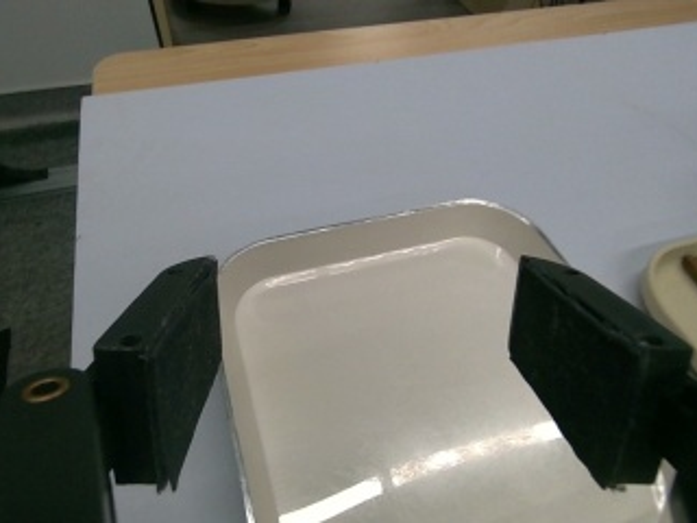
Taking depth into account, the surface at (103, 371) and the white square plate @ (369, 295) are 15.2 cm apart.
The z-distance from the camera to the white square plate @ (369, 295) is 21.2 cm.
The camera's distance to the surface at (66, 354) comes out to 84.6 cm.
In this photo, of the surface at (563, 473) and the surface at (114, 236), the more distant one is the surface at (114, 236).
